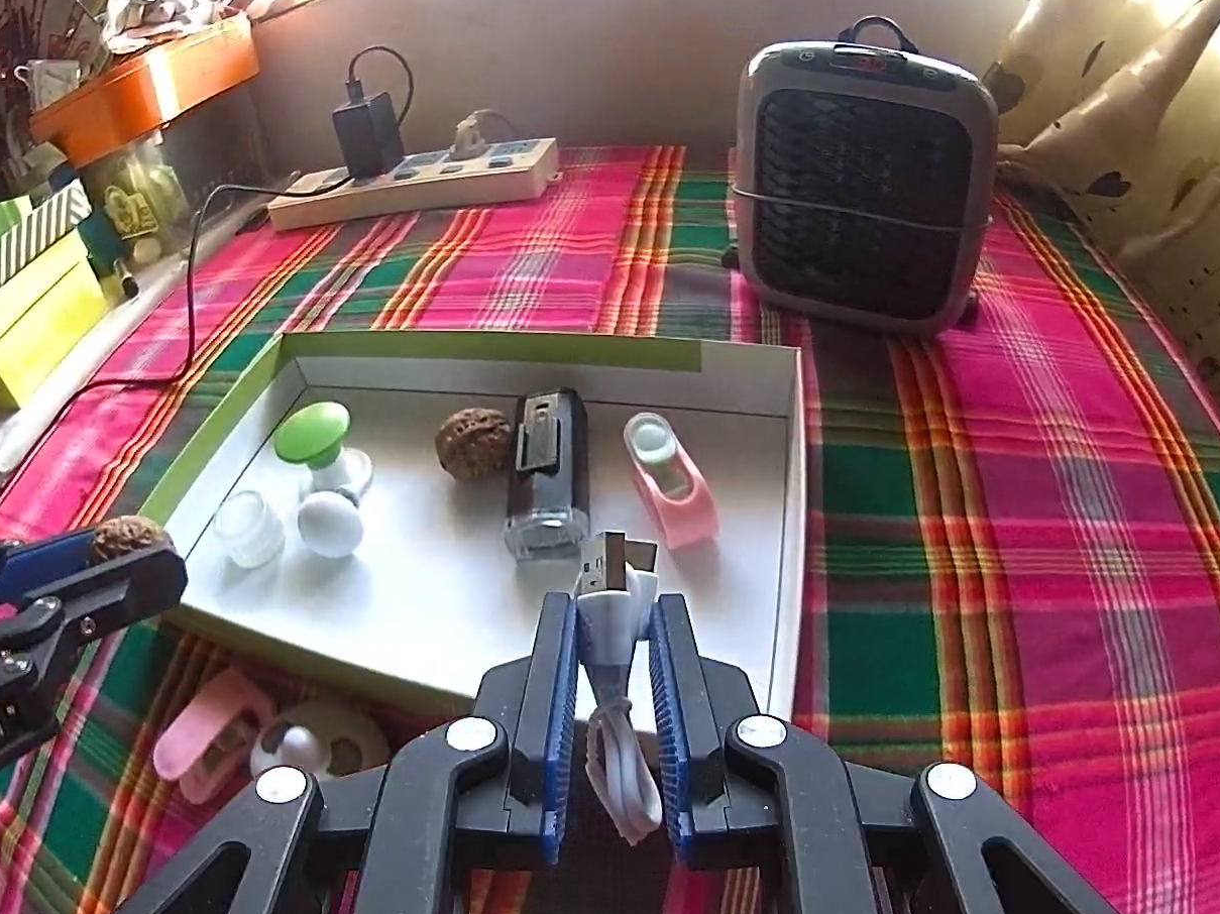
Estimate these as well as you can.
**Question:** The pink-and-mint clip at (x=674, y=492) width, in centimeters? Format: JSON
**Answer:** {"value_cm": 2.0}

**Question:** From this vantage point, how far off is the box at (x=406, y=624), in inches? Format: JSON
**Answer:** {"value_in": 7.7}

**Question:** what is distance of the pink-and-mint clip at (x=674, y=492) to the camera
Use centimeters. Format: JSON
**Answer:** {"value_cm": 20.3}

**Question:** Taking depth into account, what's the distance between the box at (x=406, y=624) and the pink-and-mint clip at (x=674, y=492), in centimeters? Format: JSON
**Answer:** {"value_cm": 10.0}

